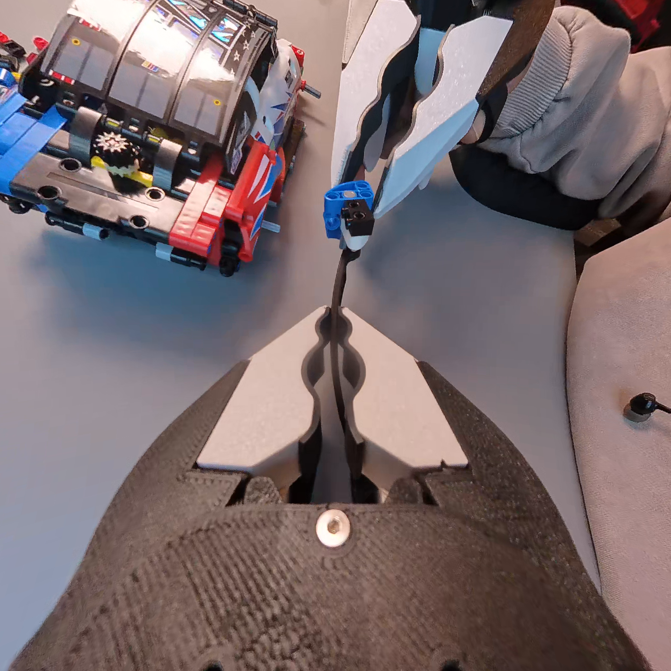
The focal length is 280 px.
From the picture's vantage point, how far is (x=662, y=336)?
195 millimetres

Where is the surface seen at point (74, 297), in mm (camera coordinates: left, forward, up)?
(132, 143, 19)

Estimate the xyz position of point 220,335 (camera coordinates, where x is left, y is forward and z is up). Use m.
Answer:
(0.065, 0.159, 0.000)

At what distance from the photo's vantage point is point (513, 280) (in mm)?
256

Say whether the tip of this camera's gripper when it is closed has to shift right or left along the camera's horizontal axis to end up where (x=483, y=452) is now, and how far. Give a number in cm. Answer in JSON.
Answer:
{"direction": "right", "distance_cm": 3.5}

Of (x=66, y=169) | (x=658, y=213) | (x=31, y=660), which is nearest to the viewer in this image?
(x=31, y=660)

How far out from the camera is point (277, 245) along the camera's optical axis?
7.54 inches

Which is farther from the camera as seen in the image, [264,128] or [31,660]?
[264,128]

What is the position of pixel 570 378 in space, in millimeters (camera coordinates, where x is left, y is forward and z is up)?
(-189, 227, -35)

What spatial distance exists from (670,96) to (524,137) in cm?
12.1

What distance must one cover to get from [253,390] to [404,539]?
0.054m

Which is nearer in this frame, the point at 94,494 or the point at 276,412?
the point at 276,412

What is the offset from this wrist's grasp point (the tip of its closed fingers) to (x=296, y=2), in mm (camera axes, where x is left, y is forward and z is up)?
(42, 150, 343)

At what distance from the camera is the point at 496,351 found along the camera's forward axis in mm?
220

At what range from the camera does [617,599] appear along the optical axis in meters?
0.169

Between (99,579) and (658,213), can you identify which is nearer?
(99,579)

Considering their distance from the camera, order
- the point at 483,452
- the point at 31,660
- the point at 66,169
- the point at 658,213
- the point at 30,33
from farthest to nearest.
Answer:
the point at 658,213
the point at 30,33
the point at 66,169
the point at 483,452
the point at 31,660

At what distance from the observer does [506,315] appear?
0.780 feet

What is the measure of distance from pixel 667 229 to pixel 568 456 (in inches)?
7.46

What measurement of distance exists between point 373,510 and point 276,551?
1.8 cm

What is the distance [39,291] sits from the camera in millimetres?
139

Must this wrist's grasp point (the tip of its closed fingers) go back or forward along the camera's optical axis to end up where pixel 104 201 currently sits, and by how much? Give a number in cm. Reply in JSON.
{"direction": "back", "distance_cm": 3.6}

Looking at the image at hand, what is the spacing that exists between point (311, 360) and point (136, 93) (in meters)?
0.141

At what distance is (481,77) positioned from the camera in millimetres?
126

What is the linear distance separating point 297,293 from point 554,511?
15.8 cm

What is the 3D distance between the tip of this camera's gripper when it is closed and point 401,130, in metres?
0.140

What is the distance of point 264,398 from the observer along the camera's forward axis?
0.081 m
